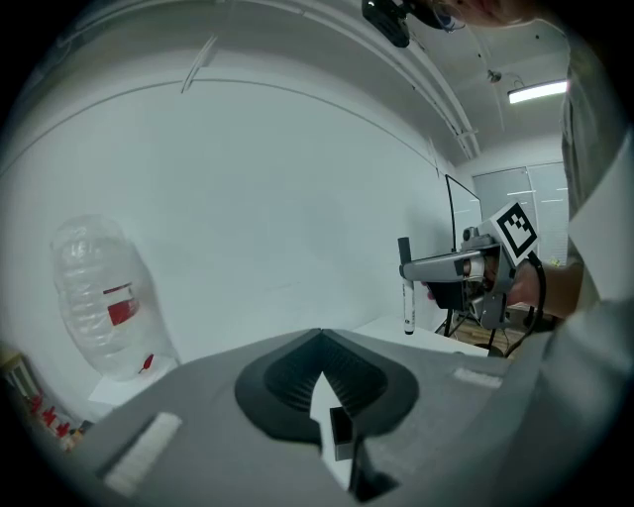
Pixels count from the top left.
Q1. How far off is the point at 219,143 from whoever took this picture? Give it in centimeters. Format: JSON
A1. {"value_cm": 46.4}

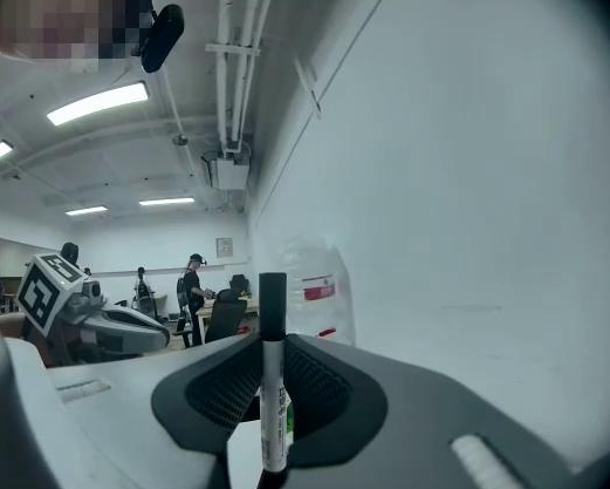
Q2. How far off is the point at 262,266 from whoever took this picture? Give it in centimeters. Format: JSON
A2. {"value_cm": 283.3}

